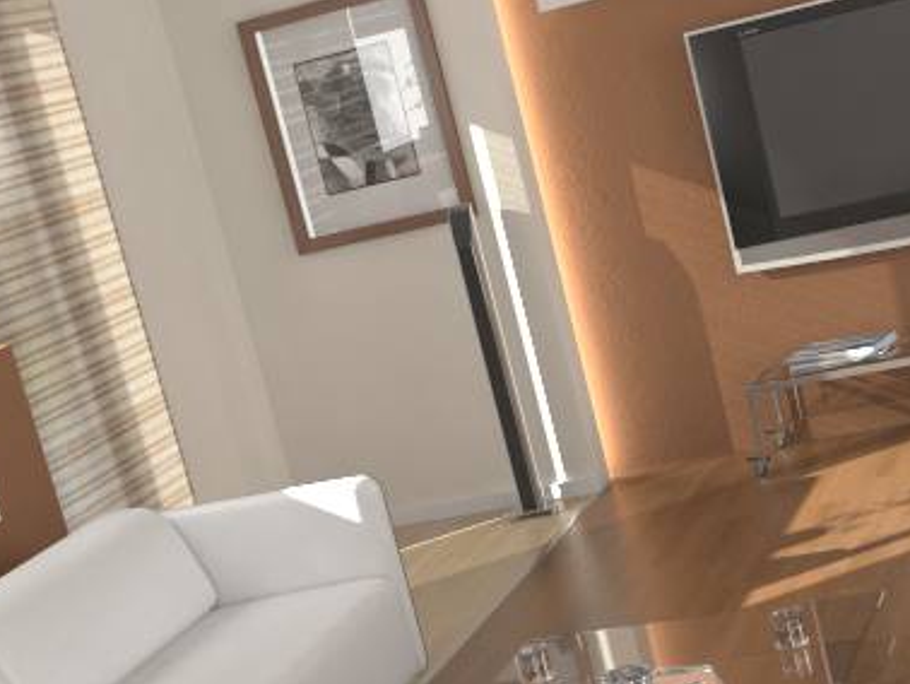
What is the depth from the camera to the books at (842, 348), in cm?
757.6
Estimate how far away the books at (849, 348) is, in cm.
757.4
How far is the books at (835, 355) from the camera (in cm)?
757.9
